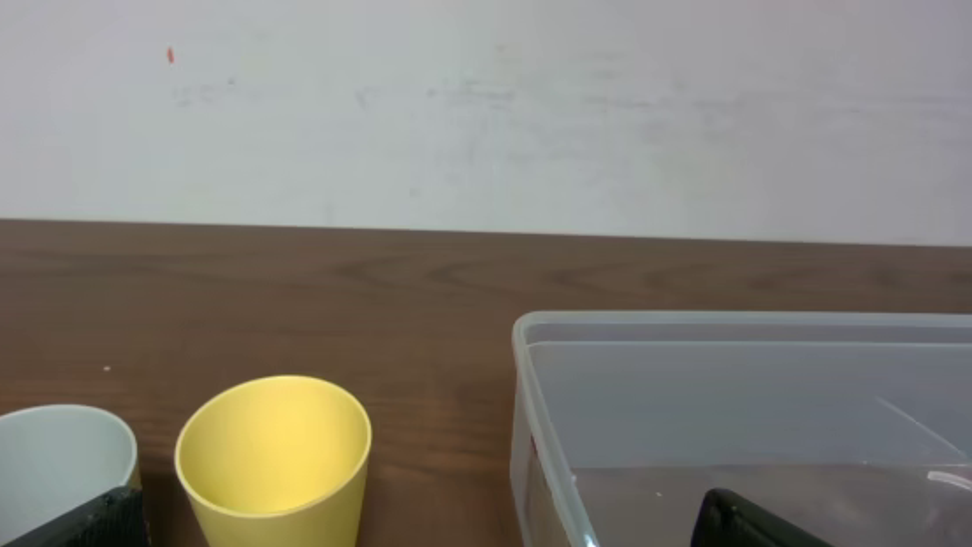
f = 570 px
<question>Ignoring left-right and up-down, how far ahead of the fingers along the approach axis is the white cup at (36, 459)?</question>
<answer>around 115 millimeters</answer>
<question>Is the container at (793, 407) within a radius of 670 millimeters around the gripper fingertips? (yes/no)</question>
<answer>yes</answer>
<question>For the next grasp on the white cup at (36, 459), shift left or shift right?</question>
<answer>left</answer>
<question>my fingertips and the yellow cup at (275, 440): how far apart?</question>
<answer>around 175 millimeters</answer>
